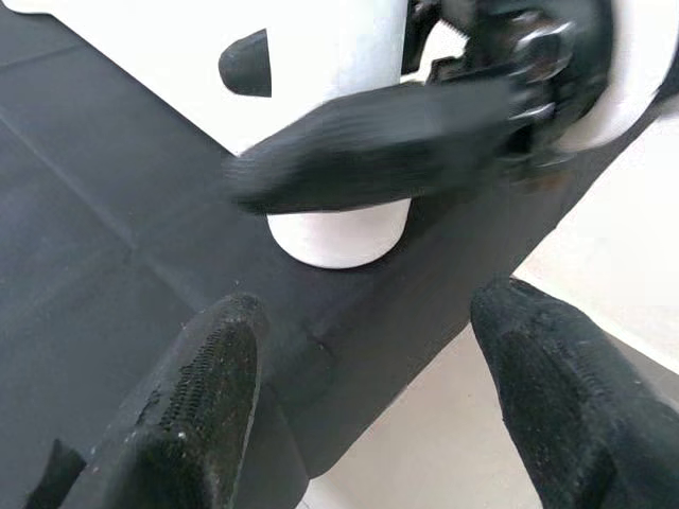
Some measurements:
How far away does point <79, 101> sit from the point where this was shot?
Estimated at 26.3 centimeters.
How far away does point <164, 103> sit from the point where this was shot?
Estimated at 26.1 centimeters.
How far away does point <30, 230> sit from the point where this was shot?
Estimated at 19.2 centimeters.
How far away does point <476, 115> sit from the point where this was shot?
Estimated at 8.5 centimeters.
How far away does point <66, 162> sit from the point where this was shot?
Estimated at 22.5 centimeters.
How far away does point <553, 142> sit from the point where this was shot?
Estimated at 10.2 centimeters.
